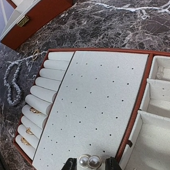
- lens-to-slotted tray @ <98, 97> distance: 12.3 centimeters.
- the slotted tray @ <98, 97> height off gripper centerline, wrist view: 3.1 centimeters up.
